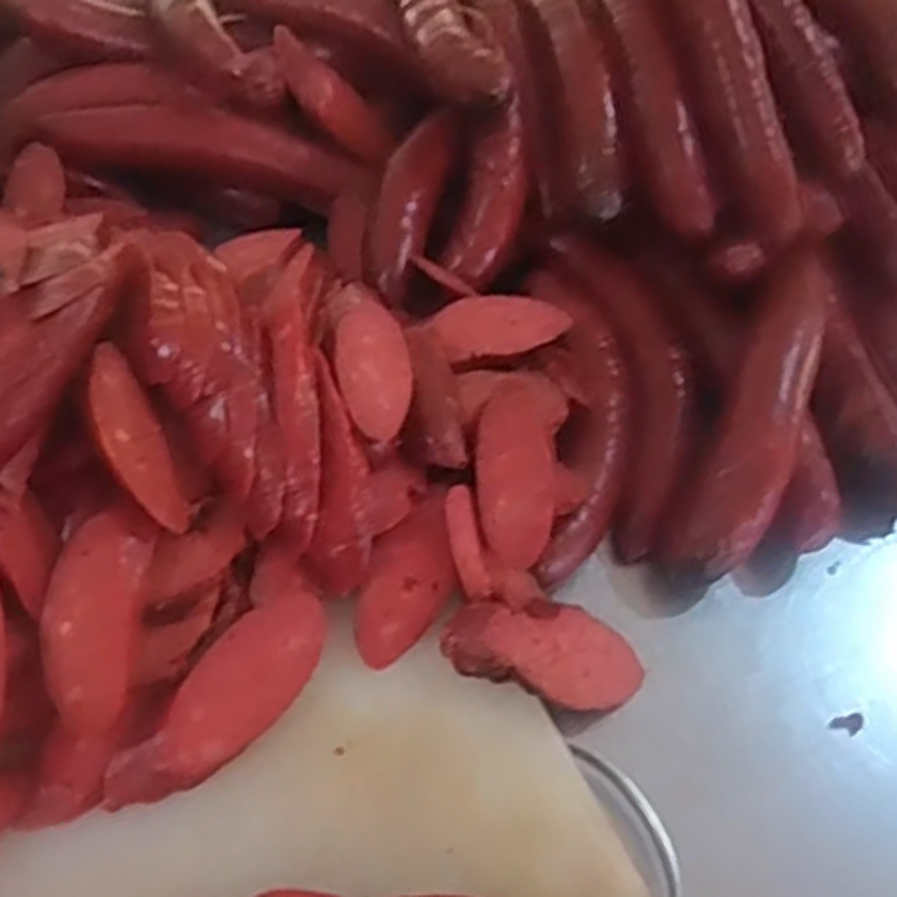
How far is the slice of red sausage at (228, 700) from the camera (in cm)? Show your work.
Endpoints: (308, 591), (115, 809)
Physical size: about 12.3 cm
Size in pixels = sqrt((308 - 115)^2 + (809 - 591)^2) = 291 px
Focal length: about 1040 px
Distance = focal length * physical size / size in pixels = 1040 * 12.3 / 291 = 44.0 cm
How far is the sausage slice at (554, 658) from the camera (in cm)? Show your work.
Endpoints: (454, 616), (641, 685)
Physical size: about 9.0 cm
Size in pixels = sqrt((641 - 454)^2 + (685 - 616)^2) = 199 px
Distance = focal length * physical size / size in pixels = 1040 * 9.0 / 199 = 47.0 cm
